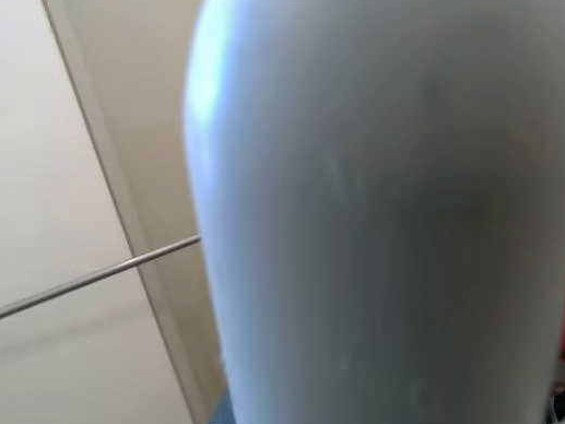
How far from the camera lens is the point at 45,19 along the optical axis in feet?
2.80

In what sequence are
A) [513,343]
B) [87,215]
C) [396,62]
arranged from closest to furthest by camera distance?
[396,62] → [513,343] → [87,215]

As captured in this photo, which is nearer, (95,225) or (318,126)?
(318,126)

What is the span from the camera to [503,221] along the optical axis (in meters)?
0.06

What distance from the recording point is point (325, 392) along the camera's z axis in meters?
0.07

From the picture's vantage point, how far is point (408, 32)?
0.183 ft

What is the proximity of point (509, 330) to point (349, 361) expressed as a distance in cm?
3.0

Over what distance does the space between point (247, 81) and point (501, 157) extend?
36mm

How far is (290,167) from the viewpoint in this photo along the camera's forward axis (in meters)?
0.06

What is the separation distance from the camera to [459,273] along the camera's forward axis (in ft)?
0.20

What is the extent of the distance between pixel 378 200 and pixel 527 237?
1.11 inches

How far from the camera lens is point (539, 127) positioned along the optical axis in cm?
6.1

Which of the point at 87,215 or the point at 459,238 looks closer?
the point at 459,238

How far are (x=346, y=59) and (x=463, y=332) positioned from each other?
0.04 meters

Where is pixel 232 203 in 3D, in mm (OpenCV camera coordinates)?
(-8, -1, 67)

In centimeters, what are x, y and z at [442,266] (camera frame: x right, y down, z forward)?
(2.3, 0.8, 6.1)

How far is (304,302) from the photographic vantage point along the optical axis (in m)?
0.07

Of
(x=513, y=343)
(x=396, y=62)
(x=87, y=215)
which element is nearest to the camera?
(x=396, y=62)

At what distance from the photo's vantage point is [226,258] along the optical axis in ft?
0.24

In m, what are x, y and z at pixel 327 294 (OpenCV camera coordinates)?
(0.007, 0.012, 0.063)
